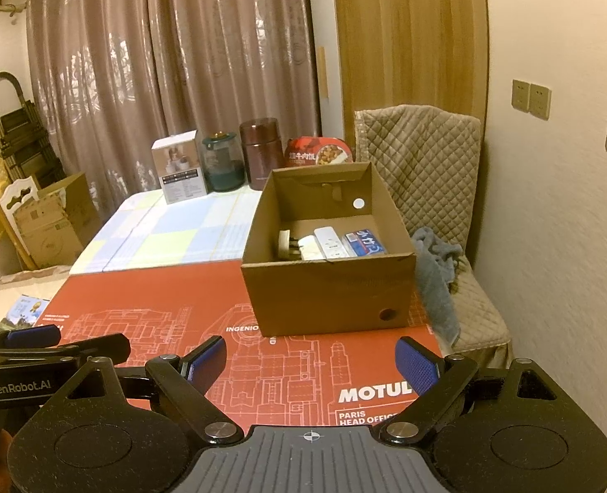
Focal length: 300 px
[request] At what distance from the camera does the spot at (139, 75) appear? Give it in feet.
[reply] 4.7
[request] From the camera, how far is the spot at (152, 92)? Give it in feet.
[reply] 4.8
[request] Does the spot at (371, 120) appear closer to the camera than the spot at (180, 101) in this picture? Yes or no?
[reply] yes
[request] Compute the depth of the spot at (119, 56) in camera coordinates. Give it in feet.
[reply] 4.4
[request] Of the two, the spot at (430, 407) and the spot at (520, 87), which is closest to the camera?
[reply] spot at (430, 407)
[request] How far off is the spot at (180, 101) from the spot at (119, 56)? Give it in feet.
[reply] 1.7
